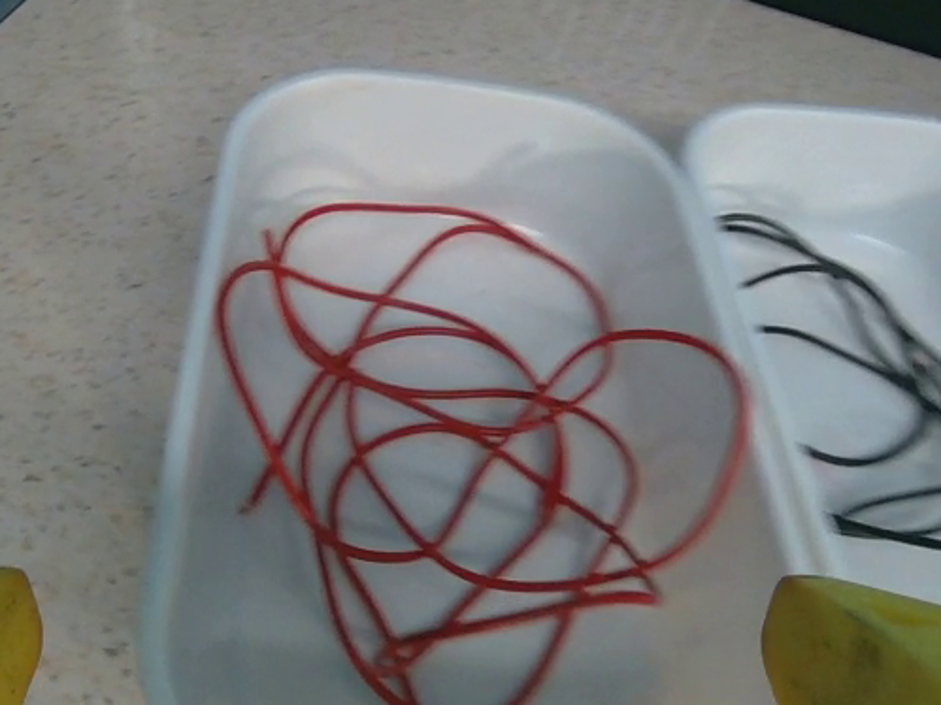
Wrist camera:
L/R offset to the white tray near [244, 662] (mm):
left 44
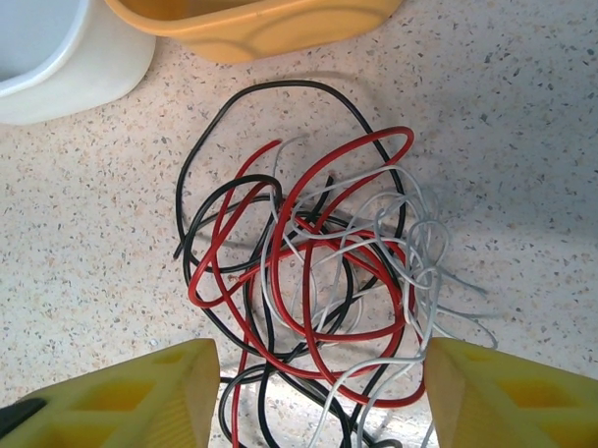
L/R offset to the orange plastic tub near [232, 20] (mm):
left 38
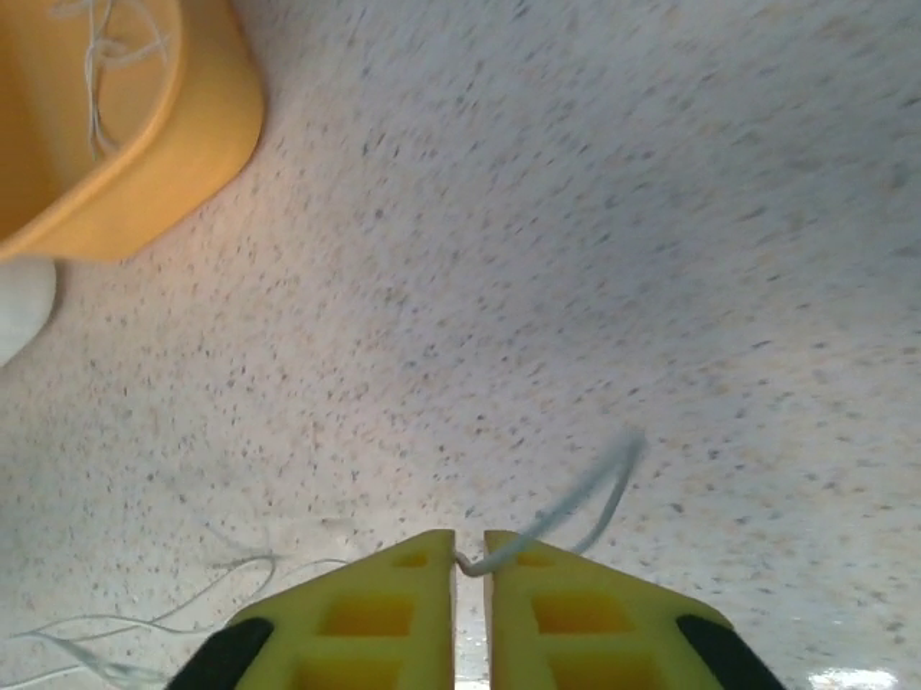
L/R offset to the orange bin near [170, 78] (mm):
left 111
